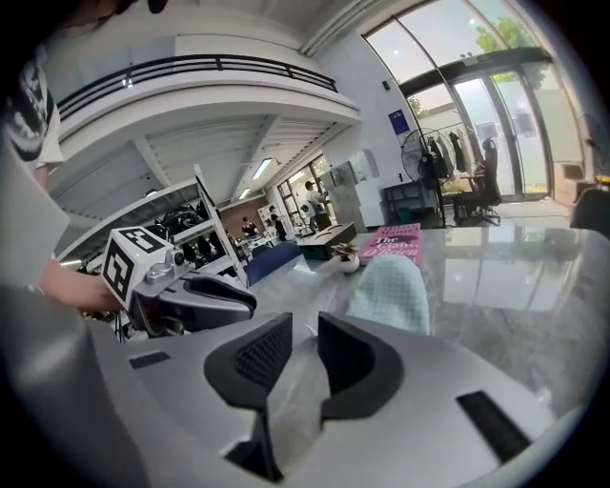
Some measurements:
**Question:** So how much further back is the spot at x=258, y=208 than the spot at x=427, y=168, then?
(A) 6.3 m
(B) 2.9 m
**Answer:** (B)

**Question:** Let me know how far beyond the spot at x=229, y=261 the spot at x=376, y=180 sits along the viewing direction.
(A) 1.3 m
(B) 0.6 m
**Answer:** (A)

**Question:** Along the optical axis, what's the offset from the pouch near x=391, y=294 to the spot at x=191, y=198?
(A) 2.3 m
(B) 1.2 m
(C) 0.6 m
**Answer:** (B)

